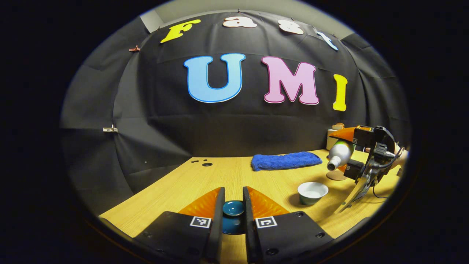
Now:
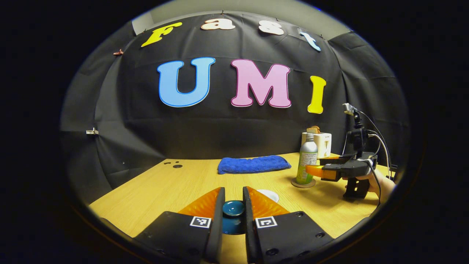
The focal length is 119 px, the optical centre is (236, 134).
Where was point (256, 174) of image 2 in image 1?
[291, 170]
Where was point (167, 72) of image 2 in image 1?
[195, 67]
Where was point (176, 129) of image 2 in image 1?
[206, 125]
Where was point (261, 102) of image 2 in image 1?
[292, 99]
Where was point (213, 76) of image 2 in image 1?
[244, 72]
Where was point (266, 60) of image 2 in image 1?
[293, 58]
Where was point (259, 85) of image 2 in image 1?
[290, 83]
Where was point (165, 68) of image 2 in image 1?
[193, 63]
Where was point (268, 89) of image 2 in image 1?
[298, 86]
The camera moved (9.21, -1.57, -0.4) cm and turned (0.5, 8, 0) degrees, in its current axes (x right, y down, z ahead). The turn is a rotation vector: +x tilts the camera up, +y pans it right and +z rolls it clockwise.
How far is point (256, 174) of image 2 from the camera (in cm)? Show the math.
Same point in image 1: (291, 170)
Lens distortion: too large to triangulate
Depth by eye ≈ 51.0 cm
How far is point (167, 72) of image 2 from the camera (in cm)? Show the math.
Same point in image 1: (195, 67)
Lens distortion: too large to triangulate
Depth by eye ≈ 49.4 cm
